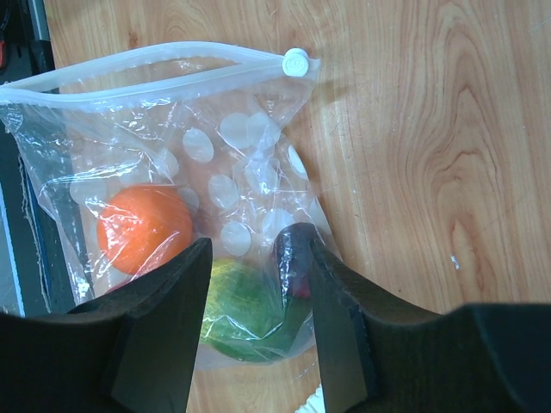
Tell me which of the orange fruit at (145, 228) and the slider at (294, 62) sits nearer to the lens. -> The slider sits closer.
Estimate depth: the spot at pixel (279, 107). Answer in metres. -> Approximately 0.260 m.
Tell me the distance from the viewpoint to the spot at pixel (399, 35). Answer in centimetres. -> The spot at pixel (399, 35) sits about 22.2 cm away.
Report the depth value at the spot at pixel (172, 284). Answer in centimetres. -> 9.3 cm, roughly.
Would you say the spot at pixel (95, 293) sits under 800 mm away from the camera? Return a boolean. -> true
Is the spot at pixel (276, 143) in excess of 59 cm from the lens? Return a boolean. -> false
